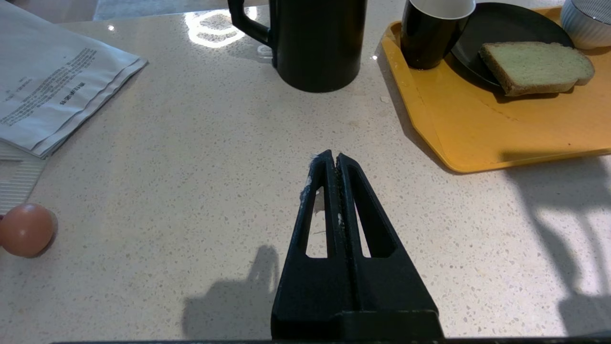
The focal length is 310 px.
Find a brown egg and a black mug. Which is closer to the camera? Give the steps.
Brown egg: pixel (26, 223), depth ≈ 32.9 cm
Black mug: pixel (436, 18), depth ≈ 40.5 cm
Comparison: 32.9 < 40.5
Closer: brown egg
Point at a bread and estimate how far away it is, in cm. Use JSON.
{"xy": [535, 67], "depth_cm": 44.8}
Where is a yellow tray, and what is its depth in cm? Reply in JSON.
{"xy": [489, 132], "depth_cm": 43.2}
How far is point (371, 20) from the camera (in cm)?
55.9
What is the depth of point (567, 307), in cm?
32.0
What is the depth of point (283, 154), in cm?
41.1
